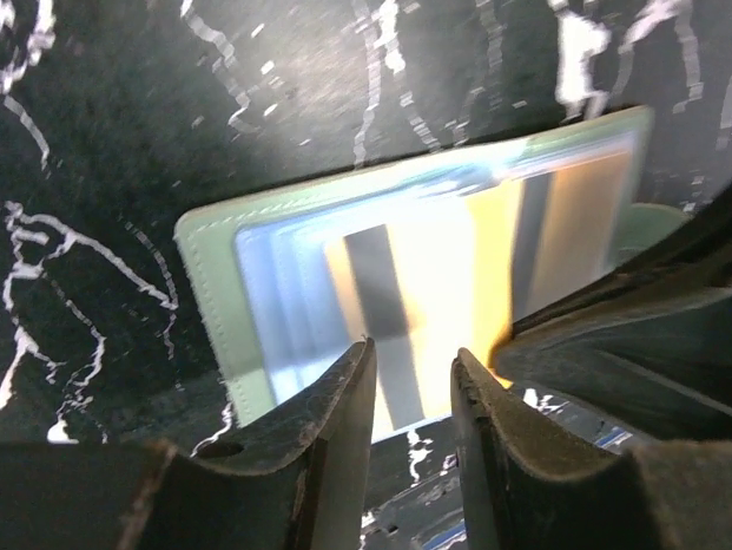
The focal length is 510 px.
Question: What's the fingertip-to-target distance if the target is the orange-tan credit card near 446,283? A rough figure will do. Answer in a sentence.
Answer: The orange-tan credit card near 446,283 is 1 inch away.

